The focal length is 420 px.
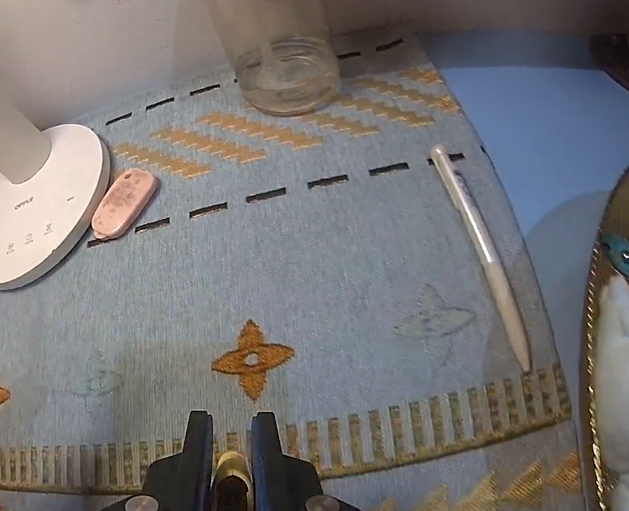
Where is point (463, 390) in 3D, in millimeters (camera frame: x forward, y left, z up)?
(196, -77, -64)

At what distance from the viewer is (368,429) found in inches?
7.59

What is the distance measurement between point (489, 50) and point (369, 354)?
0.913ft

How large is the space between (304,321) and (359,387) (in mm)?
46

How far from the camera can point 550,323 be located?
0.205 meters

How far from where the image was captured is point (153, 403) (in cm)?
20.9

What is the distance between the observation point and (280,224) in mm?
252

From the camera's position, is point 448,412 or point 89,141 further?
point 89,141

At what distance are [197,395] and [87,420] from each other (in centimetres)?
7.3

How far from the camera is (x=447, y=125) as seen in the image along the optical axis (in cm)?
27.2

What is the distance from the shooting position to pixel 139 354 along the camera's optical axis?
8.81 inches

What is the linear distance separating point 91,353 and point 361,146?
0.217 m

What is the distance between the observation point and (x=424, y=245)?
23.5 centimetres

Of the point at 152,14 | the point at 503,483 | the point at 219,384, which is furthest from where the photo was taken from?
the point at 152,14

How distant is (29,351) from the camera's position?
9.15 inches

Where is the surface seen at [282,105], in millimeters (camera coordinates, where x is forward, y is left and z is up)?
(286, 19, 107)

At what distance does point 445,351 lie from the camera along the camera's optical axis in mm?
207

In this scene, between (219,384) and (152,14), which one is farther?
(152,14)

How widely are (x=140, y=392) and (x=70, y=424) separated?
5.3 centimetres

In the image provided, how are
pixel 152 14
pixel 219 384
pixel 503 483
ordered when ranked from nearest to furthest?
pixel 503 483 < pixel 219 384 < pixel 152 14

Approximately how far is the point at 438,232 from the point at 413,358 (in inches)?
2.94

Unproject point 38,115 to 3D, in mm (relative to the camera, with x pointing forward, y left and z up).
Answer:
(293, 227, 131)

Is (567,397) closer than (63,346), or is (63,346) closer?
(567,397)
